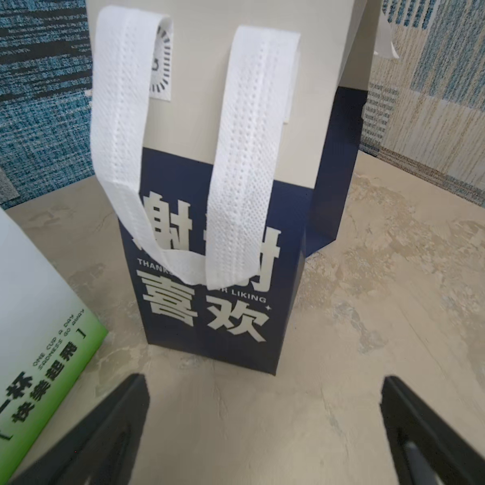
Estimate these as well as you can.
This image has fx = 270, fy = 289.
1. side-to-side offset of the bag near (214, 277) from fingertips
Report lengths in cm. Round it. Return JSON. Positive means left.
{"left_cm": 3}
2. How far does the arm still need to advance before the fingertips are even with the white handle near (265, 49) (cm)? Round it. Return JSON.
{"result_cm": 6}
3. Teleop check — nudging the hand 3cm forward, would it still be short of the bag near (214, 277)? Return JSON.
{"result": true}
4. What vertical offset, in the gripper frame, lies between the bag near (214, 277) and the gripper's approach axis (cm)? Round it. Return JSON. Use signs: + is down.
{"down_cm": -1}
